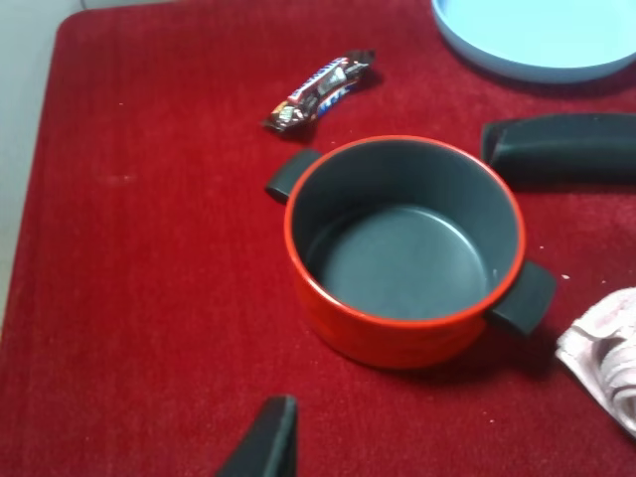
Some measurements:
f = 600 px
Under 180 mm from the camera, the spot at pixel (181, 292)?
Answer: No
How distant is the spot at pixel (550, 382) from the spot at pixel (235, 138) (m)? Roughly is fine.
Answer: Around 0.29 m.
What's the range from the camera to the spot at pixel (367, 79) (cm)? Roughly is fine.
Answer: 52 cm, roughly.
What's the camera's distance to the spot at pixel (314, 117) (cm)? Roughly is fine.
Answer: 49 cm from the camera.
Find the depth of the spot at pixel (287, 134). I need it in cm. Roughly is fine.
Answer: Close to 48 cm.
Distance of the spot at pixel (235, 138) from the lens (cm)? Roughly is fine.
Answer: Its depth is about 48 cm.
